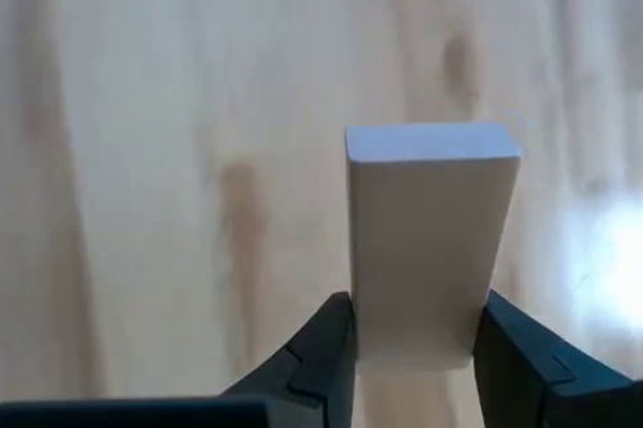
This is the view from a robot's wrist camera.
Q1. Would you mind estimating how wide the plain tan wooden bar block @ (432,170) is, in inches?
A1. Approximately 1.2 inches.

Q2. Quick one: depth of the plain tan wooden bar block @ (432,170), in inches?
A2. Approximately 3.0 inches.

